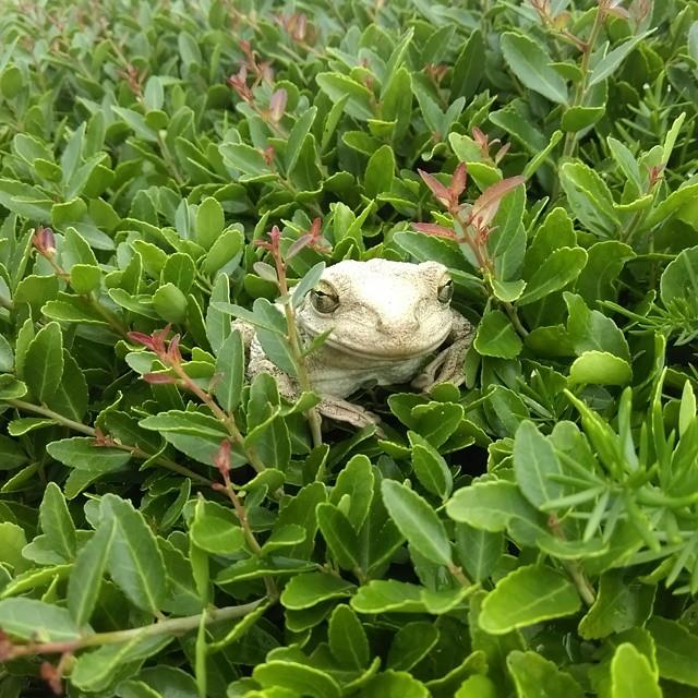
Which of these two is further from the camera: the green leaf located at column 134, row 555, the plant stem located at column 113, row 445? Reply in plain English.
It's the plant stem.
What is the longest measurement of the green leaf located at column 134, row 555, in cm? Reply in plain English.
Approximately 2.2 cm.
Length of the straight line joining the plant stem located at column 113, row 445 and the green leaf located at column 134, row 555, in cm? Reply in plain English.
That's roughly 4.1 cm.
